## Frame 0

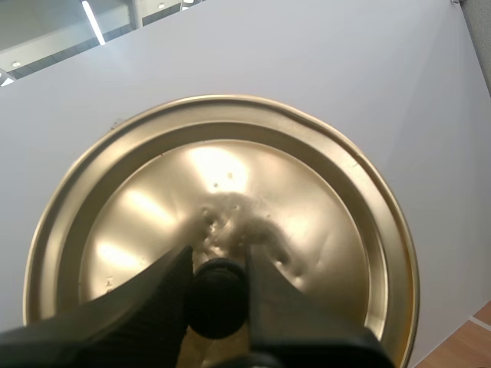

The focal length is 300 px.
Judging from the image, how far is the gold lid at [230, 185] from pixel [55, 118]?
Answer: Best guess: 36.1cm.
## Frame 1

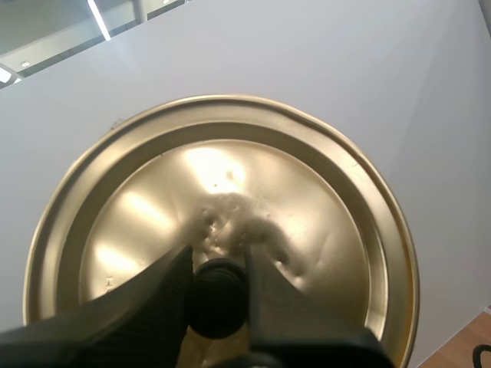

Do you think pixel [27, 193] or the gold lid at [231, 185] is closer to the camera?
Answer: Closer: the gold lid at [231, 185]
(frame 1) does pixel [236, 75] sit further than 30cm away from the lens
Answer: Yes.
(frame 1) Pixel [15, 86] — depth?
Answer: That's 38.0cm.
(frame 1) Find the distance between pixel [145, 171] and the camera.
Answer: Depth: 14.9cm.
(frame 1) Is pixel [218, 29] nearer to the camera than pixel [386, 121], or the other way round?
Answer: Pixel [218, 29], by the look of it.
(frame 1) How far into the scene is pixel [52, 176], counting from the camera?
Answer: Roughly 39.5cm.
